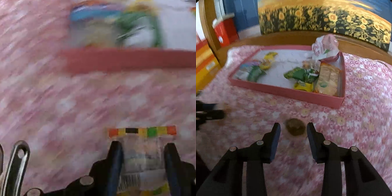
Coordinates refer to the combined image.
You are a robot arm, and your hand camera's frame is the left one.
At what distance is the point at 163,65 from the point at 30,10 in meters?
0.193

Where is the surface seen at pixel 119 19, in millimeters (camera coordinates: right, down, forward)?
(19, -83, 175)

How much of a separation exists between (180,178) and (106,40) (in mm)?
143

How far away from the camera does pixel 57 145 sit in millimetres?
133

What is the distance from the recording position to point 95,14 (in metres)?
0.180

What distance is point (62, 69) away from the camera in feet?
0.546

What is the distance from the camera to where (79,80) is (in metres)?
0.162

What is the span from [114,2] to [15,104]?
0.550ft

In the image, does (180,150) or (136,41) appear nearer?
(180,150)

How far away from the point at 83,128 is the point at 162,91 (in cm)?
7.9

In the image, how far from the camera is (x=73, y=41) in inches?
6.52

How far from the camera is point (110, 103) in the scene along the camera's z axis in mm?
151

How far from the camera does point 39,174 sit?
122 millimetres

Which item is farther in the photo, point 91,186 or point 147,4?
point 147,4

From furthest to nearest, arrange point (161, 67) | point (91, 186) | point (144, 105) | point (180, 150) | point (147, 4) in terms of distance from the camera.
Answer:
point (147, 4) > point (161, 67) > point (144, 105) > point (180, 150) > point (91, 186)

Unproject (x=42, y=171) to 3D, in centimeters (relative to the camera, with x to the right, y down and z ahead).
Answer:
(-4.4, 5.4, 12.3)

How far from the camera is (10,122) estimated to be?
0.141m

